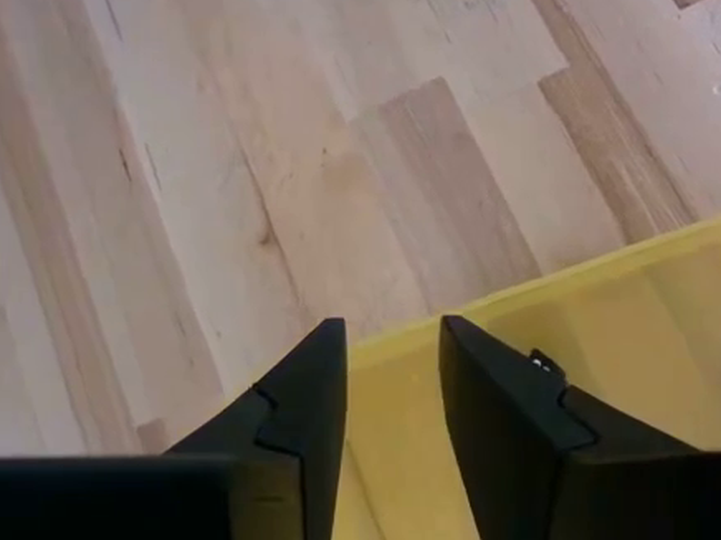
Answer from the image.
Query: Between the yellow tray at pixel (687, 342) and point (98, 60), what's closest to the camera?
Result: The yellow tray at pixel (687, 342)
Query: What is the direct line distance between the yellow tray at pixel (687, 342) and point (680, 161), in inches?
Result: Approx. 2.6 inches
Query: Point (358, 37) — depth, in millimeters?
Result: Approx. 223 millimeters
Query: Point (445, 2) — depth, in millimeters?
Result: Approx. 217 millimeters
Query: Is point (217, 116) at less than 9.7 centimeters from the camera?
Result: Nope
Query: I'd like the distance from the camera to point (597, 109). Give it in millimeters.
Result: Approx. 202 millimeters
